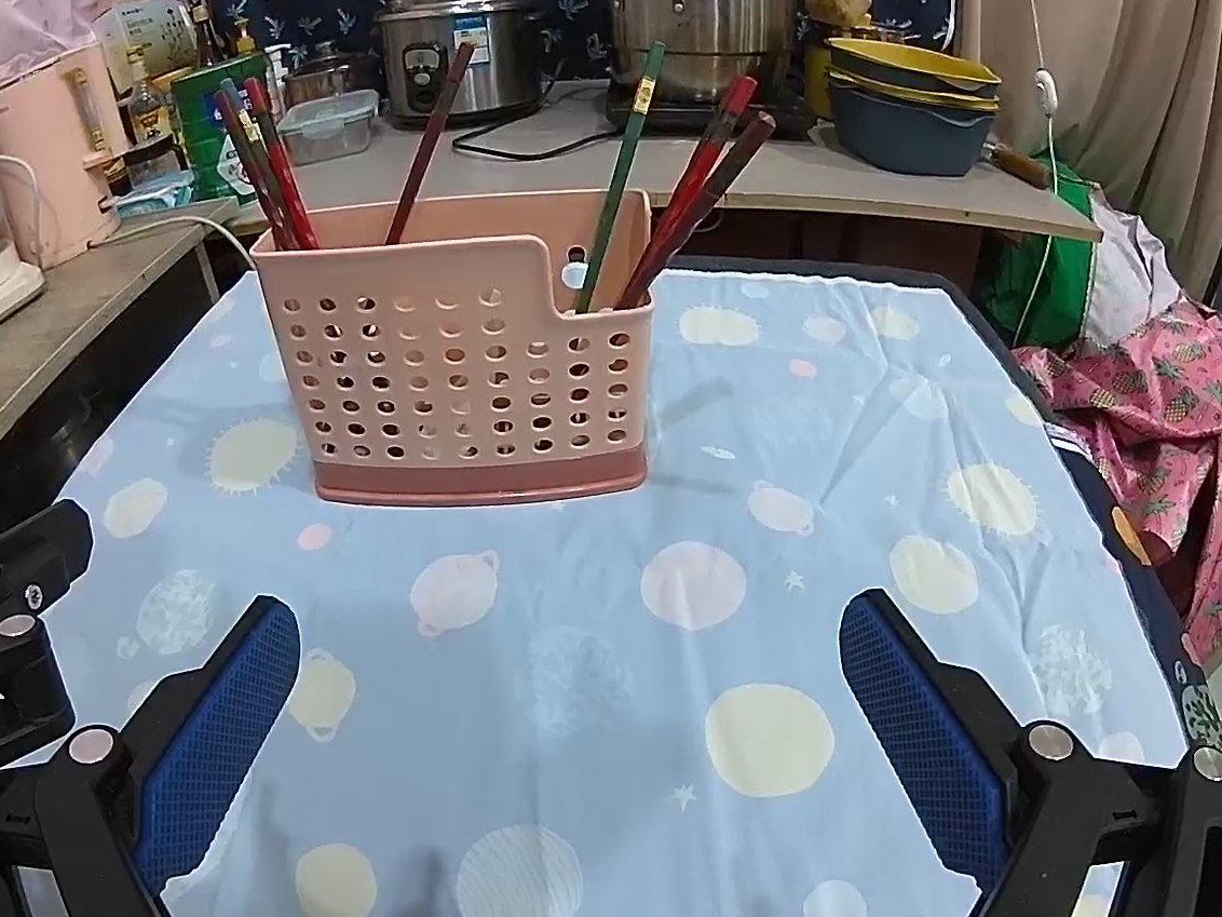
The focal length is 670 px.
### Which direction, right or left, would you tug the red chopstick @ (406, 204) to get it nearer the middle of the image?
Right

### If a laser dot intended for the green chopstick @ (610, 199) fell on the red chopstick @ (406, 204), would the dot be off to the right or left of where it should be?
Left

